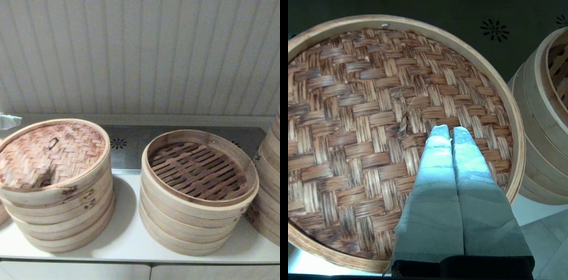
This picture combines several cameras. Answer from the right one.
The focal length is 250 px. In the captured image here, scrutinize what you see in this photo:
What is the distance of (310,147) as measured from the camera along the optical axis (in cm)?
21.8

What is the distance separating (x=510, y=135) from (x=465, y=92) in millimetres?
68

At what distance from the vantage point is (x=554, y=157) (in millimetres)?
365

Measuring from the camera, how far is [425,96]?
0.254 meters

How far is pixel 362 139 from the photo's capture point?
22.5 centimetres

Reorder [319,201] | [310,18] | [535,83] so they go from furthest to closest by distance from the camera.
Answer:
[310,18] → [535,83] → [319,201]

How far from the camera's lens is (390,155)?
0.737ft

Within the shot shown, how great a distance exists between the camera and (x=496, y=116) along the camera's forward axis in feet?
0.901

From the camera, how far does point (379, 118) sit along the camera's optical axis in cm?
23.5

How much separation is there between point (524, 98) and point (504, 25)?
352 millimetres

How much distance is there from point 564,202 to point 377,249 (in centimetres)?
37.2

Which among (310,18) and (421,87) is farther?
(310,18)

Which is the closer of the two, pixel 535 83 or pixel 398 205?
pixel 398 205

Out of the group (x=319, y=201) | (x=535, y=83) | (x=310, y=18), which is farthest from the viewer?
(x=310, y=18)

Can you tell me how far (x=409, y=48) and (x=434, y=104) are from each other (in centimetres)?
7.7

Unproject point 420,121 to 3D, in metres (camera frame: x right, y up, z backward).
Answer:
(-0.007, 0.018, -0.242)

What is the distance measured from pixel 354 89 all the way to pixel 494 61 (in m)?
0.431

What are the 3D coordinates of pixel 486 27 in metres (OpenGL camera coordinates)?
(0.144, 0.276, -0.624)

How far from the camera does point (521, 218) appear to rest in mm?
450

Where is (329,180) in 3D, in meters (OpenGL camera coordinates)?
(-0.082, -0.034, -0.210)

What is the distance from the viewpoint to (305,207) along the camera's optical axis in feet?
0.662

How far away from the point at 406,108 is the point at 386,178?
0.230ft
